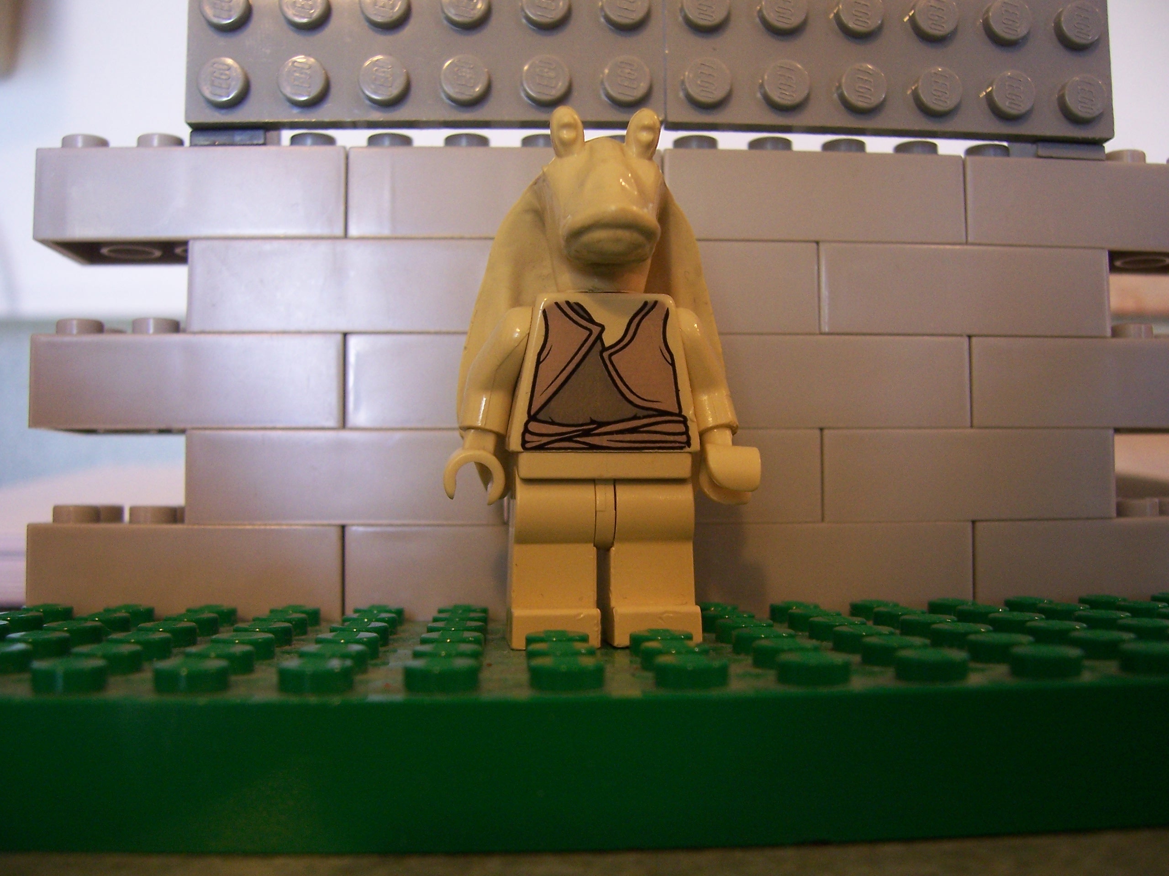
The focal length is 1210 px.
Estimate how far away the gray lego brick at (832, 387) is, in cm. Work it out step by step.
Opposite edges: (728, 381), (969, 381)
Real span ≈ 2.6 cm
Span in the image = 969 − 728 = 241 px
Depth = focal length × real span / span in the image = 1210 × 2.6 / 241 = 13.1 cm
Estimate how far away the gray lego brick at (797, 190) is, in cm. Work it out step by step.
Opposite edges: (670, 189), (964, 193)
Real span ≈ 3.2 cm
Span in the image = √((964 − 670)² + (193 − 189)²) = 294 px
Depth = focal length × real span / span in the image = 1210 × 3.2 / 294 = 13.2 cm
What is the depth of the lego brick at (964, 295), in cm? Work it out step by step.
Opposite edges: (820, 288), (1107, 292)
Real span ≈ 3.2 cm
Span in the image = √((1107 − 820)² + (292 − 288)²) = 287 px
Depth = focal length × real span / span in the image = 1210 × 3.2 / 287 = 13.5 cm
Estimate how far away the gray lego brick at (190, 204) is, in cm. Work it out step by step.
Opposite edges: (34, 206), (346, 202)
Real span ≈ 3.4 cm
Span in the image = √((346 − 34)² + (206 − 202)²) = 312 px
Depth = focal length × real span / span in the image = 1210 × 3.4 / 312 = 13.2 cm
